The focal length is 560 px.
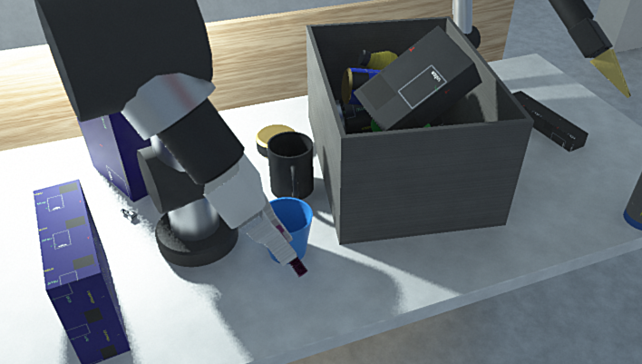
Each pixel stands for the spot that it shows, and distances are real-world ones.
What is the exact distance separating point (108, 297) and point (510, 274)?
23.71 inches

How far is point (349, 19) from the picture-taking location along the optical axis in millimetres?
1419

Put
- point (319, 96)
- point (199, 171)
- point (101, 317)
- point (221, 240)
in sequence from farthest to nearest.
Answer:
point (319, 96) > point (221, 240) > point (101, 317) > point (199, 171)

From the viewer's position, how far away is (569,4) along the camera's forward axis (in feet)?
2.980

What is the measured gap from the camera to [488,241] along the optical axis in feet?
3.129

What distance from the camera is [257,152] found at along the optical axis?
1157mm

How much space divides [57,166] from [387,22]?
28.30 inches

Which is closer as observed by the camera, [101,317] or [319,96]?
[101,317]

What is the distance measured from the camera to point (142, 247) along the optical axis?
952 millimetres

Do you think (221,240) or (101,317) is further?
(221,240)

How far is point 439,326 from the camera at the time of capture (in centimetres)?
182.4

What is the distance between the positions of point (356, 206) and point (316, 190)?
0.177m

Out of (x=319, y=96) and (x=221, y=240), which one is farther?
(x=319, y=96)

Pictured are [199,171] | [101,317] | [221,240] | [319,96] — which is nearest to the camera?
[199,171]

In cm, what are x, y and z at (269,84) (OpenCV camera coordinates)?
(-13.3, -25.2, 145.6)

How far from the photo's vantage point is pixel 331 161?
943mm

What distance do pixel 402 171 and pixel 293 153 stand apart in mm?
271

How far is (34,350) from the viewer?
799 millimetres

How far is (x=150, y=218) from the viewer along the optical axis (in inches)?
39.66

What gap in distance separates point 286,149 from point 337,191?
19.7 cm

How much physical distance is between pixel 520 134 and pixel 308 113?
516 mm

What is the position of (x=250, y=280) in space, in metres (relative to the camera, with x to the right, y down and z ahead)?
(-0.111, 0.155, 0.894)

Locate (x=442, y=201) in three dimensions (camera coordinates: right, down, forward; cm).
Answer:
(20.1, 3.2, 92.2)
